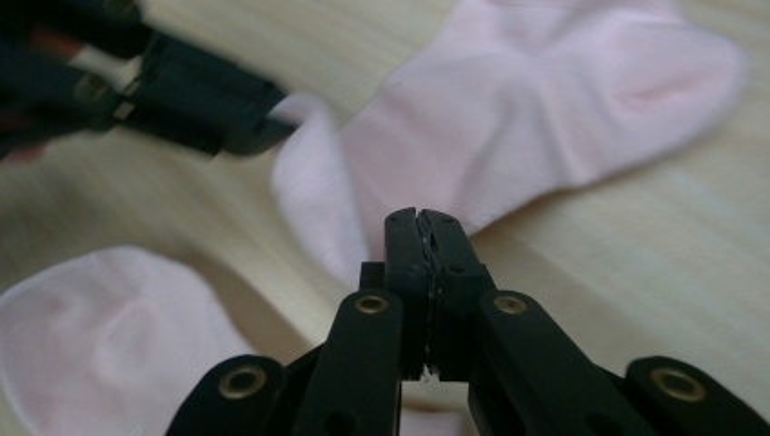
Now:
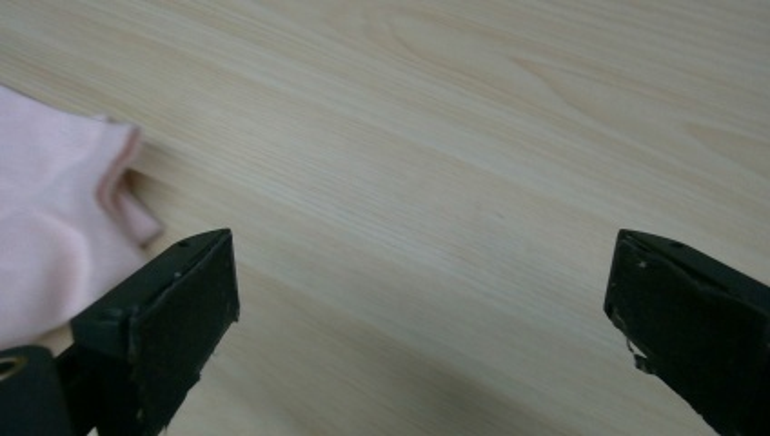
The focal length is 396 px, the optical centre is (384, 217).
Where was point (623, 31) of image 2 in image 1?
out of view
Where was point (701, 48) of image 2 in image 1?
out of view
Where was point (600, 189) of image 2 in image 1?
out of view
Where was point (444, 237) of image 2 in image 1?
out of view
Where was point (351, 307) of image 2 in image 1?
out of view
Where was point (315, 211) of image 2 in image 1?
out of view
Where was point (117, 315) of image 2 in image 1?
on the gripper
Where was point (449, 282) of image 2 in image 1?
out of view
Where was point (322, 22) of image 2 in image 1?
out of view
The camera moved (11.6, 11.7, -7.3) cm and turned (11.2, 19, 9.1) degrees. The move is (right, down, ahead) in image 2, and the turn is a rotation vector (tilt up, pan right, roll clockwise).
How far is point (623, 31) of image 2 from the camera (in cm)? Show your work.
Same point in image 1: out of view, so can't triangulate
Depth by eye ≈ 21.1 cm
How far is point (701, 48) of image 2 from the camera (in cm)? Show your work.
Same point in image 1: out of view, so can't triangulate
Depth by eye ≈ 20.7 cm
